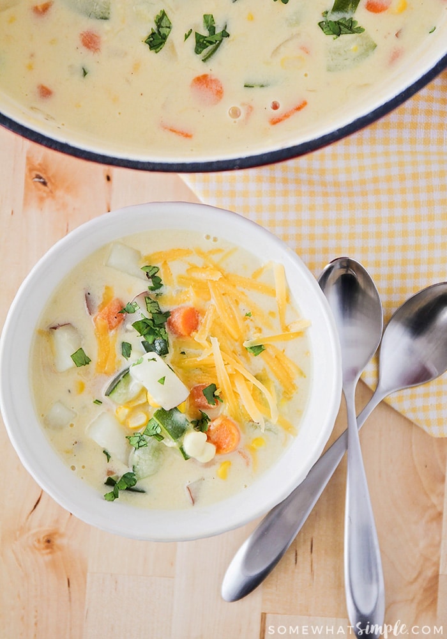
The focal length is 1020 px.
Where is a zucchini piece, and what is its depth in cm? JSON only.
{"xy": [349, 51], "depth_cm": 44.4}
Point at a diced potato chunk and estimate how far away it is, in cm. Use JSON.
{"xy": [110, 436], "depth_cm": 46.0}
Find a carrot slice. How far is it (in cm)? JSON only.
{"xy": [223, 434], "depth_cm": 46.2}
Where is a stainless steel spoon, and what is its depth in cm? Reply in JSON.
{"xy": [354, 360], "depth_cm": 49.3}
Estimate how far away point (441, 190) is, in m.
0.50
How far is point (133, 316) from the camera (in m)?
0.46
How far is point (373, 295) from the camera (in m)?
0.49
